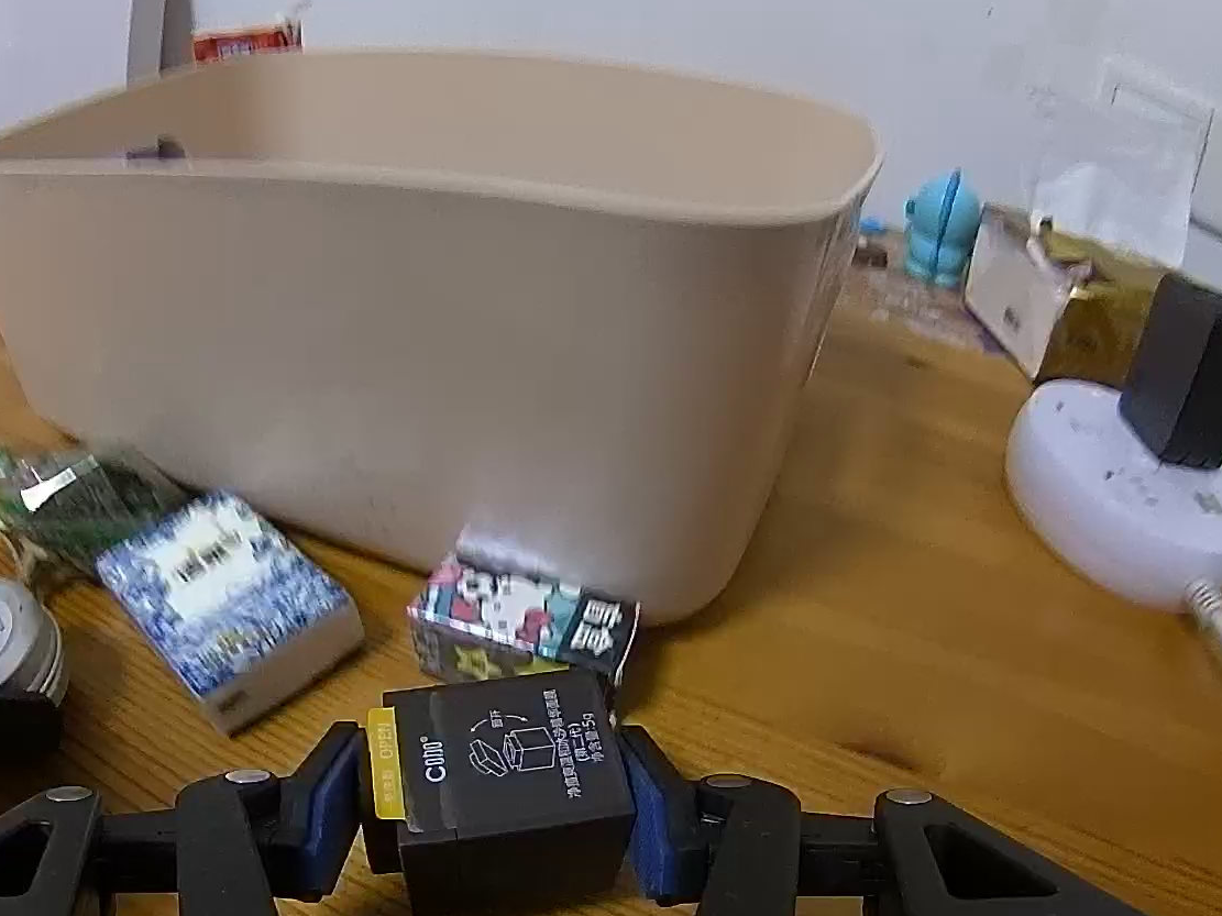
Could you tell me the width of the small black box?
About 3.3 cm.
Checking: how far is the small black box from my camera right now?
About 11.4 cm.
